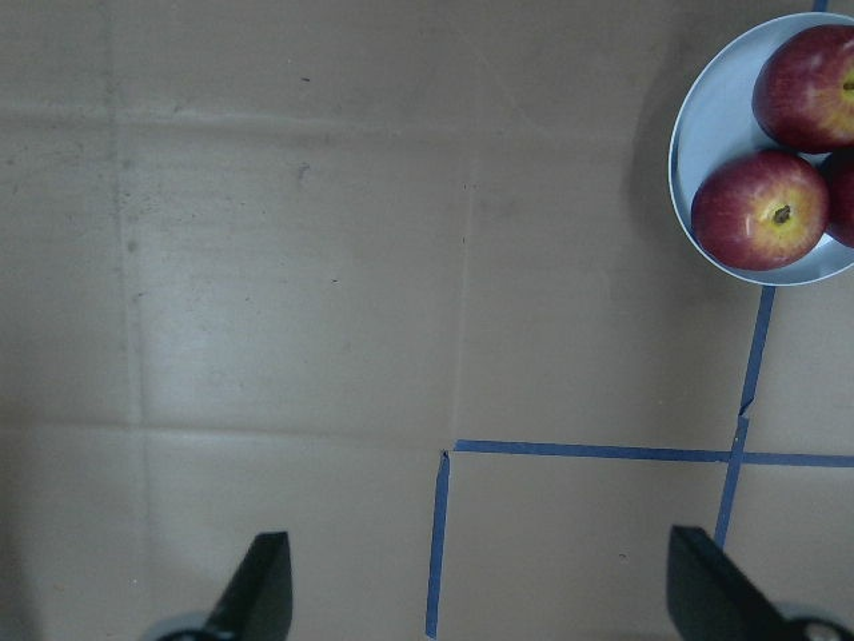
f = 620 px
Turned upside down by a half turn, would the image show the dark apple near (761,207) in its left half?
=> Yes.
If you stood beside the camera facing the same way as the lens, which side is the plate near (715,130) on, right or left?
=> Right.
